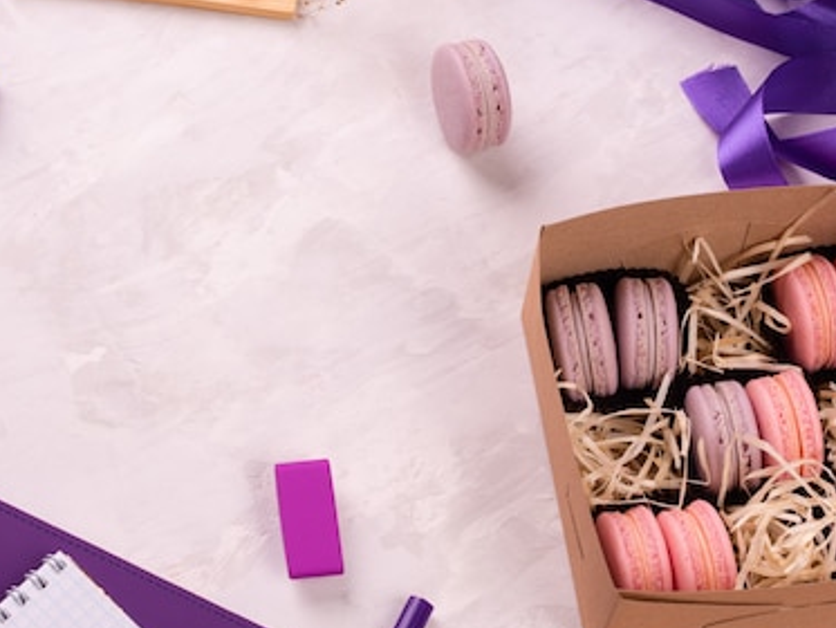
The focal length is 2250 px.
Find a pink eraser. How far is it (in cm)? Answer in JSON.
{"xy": [310, 519], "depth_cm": 84.9}
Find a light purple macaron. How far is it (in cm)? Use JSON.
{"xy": [471, 95], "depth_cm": 86.3}
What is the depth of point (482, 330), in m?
0.882
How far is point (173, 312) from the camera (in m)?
0.876
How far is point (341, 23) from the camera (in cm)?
91.0
